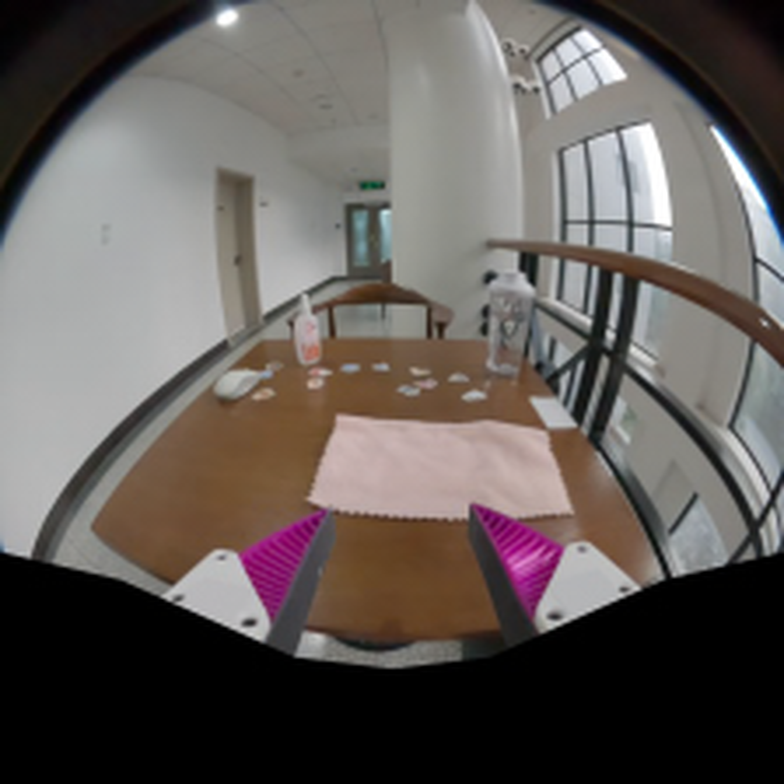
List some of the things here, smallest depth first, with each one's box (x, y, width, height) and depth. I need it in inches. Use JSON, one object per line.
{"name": "pink cloth", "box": [308, 413, 266, 105], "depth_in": 13.8}
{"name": "white card", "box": [532, 396, 46, 34], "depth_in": 17.9}
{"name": "clear plastic bottle", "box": [486, 270, 50, 108], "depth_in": 19.0}
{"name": "white computer mouse", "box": [214, 368, 52, 31], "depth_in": 19.6}
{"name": "white spray bottle", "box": [294, 294, 28, 70], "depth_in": 23.4}
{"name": "brown wooden chair", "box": [312, 284, 143, 56], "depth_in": 40.5}

